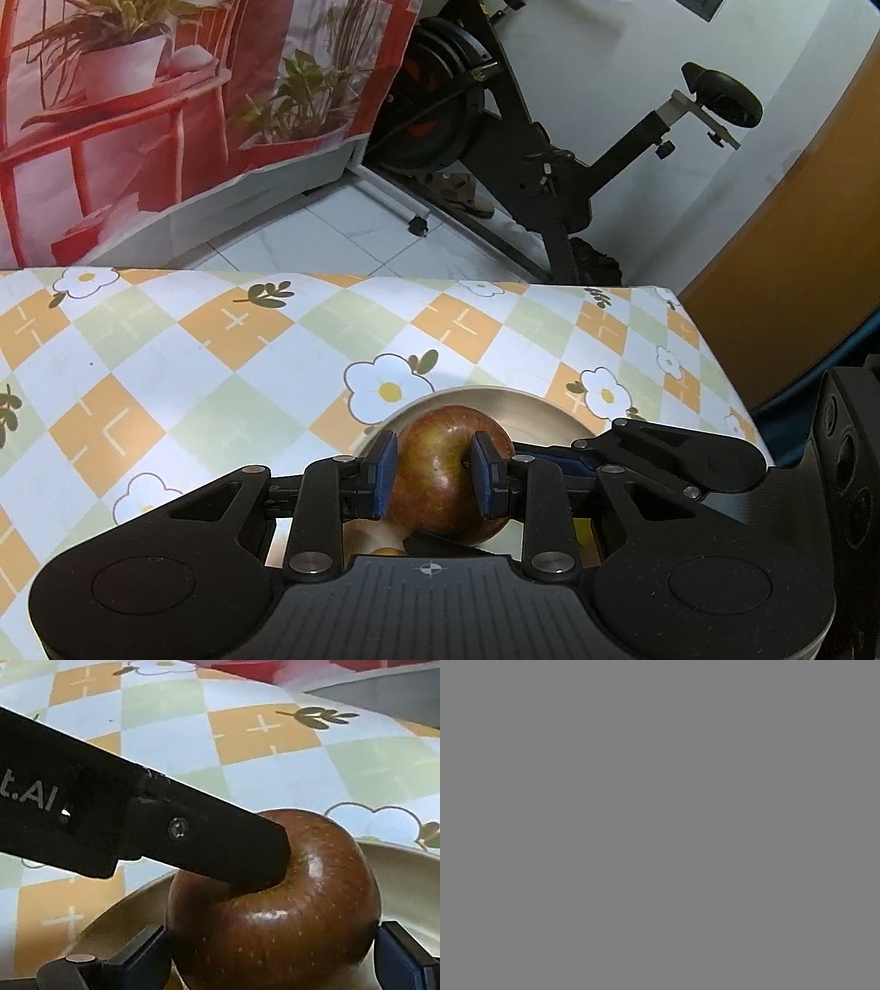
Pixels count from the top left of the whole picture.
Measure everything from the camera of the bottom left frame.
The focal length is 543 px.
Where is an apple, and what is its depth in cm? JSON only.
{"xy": [271, 926], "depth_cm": 12.2}
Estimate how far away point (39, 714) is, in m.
0.35
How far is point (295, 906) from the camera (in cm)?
12.4
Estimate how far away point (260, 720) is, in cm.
31.4
